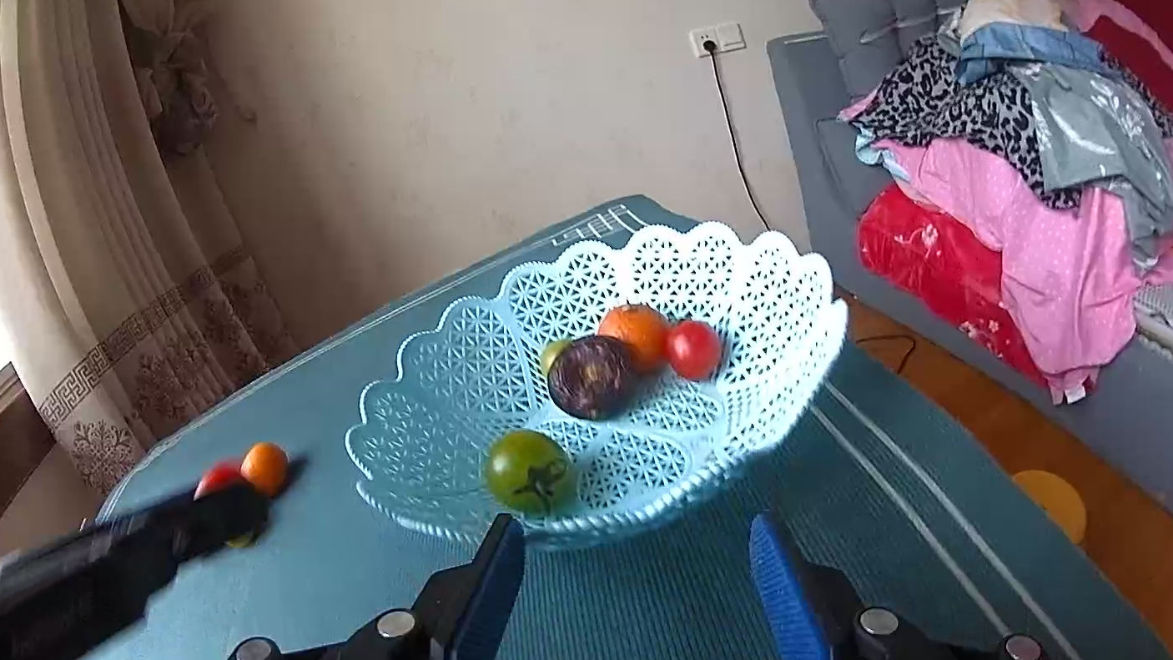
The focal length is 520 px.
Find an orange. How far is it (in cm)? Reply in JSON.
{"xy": [635, 331], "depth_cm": 25.1}
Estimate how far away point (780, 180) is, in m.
1.594
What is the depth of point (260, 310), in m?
1.181
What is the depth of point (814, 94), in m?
1.349
